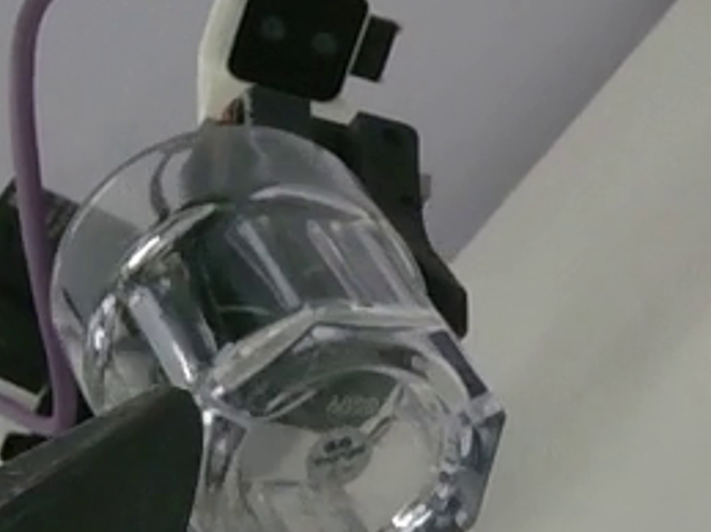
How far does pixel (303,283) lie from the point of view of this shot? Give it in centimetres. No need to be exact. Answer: ~21 cm
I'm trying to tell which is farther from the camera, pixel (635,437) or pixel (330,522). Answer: pixel (635,437)
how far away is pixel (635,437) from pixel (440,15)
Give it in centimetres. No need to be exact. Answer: ~47 cm
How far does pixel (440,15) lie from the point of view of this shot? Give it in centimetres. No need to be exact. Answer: ~95 cm
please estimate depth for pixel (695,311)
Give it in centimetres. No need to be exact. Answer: ~66 cm
